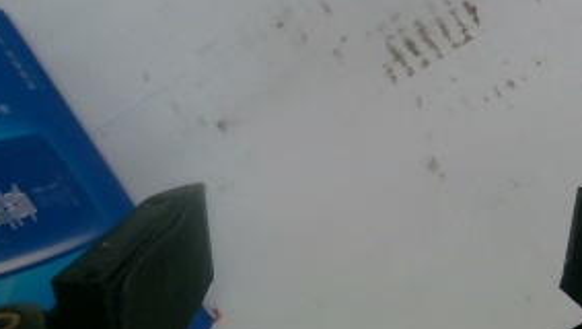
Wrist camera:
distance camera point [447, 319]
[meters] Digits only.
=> 0.313
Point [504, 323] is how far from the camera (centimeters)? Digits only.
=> 31.0
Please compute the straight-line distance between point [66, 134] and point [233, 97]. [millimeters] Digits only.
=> 103
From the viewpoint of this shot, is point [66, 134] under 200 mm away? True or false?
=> false
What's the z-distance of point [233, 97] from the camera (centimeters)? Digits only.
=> 30.3
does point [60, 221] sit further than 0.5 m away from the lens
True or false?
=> false
